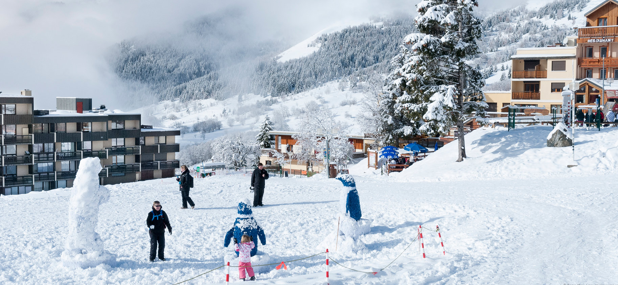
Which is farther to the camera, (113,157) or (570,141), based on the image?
(113,157)

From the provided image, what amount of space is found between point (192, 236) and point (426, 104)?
18.8 m

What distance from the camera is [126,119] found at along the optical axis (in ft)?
188

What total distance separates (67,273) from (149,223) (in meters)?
1.92

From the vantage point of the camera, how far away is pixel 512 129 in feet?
105

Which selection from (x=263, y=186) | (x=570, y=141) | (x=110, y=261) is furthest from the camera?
(x=570, y=141)

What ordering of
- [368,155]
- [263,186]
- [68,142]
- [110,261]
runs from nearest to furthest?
[110,261] < [263,186] < [368,155] < [68,142]

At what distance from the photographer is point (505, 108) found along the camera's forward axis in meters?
52.8

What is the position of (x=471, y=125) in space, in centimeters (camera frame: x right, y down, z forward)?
(1595, -171, 4687)

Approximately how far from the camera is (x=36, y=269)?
10322 mm

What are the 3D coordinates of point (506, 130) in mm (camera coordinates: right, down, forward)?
(13151, -775, 31766)

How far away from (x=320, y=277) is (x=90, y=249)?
509cm

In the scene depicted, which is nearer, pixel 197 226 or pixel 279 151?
pixel 197 226

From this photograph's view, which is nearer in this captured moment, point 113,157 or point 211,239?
point 211,239

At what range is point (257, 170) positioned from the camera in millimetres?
17171

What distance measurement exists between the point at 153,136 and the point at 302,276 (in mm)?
54393

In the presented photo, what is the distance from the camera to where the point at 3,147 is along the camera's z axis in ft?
159

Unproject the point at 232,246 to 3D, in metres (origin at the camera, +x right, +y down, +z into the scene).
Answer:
(-2.11, 2.85, 13.04)

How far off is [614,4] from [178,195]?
46.7 meters

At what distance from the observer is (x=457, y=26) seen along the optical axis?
28312 mm

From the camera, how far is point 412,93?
29.5m

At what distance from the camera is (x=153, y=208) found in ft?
35.5

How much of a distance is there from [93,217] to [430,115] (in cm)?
2037
